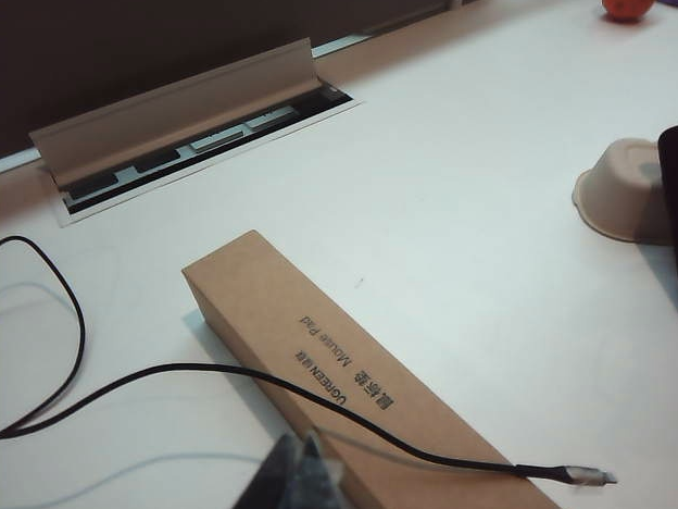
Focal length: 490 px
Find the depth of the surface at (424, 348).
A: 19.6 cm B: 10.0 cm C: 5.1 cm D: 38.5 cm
D
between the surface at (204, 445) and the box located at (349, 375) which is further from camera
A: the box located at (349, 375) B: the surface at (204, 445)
B
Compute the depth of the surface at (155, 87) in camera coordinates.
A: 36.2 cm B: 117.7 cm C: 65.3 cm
C
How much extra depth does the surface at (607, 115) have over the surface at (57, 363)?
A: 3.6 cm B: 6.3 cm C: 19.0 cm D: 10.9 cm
C
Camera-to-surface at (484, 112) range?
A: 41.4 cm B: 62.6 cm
B
